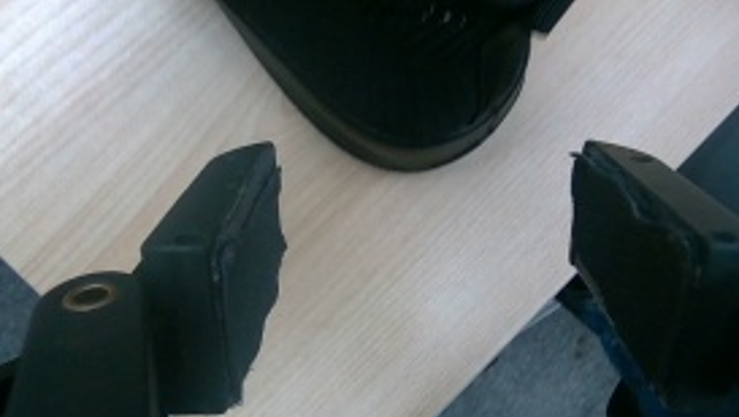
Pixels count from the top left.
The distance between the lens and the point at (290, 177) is 233 millimetres.
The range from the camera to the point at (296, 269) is 235 millimetres.
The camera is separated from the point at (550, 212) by 241 millimetres.
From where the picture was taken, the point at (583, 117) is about 240 millimetres away.
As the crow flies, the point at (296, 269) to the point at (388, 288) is 38 millimetres.
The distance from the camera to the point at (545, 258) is 241 millimetres.
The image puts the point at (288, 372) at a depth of 236 millimetres.
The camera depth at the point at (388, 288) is 237 millimetres.
